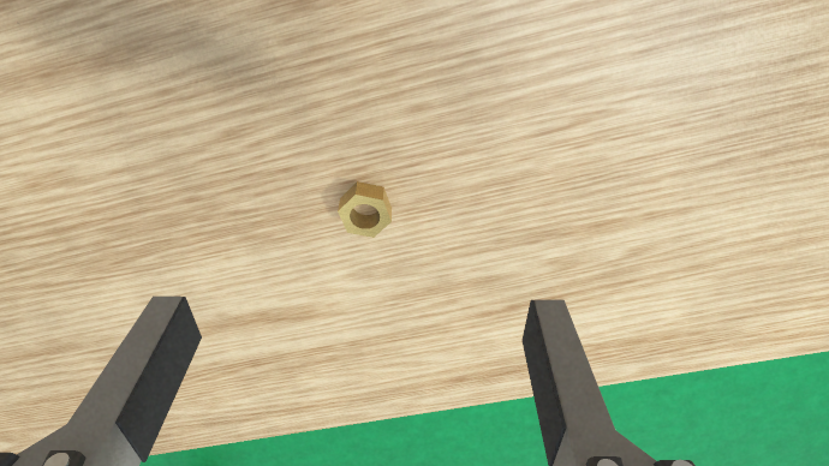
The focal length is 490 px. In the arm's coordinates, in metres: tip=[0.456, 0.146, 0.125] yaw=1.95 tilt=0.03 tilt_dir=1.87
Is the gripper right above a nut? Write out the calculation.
Nut: pixel (362, 220)
Going straight down, the gripper lands at: (377, 128)
Offset right in the picture ≈ -0.011 m
Offset up in the picture ≈ -0.053 m
Picture right, in the arm's axes = (cos(yaw), sin(yaw)) = (cos(1.95), sin(1.95)) = (-0.370, 0.929)
Picture up, in the arm's axes = (-sin(yaw), cos(yaw)) = (-0.929, -0.370)
Move = offset right × picture right + offset up × picture up = -0.011 × (-0.370, 0.929) + (-0.053) × (-0.929, -0.370) = (0.053, 0.009) m
Target = tip + move = (0.456, 0.146) + (0.053, 0.009) = (0.509, 0.155) m
Length of the move = √(0.053² + 0.009²) = 0.054 m
Lined up (within 0.02 m)? 0.054 ≥ 0.02, so no
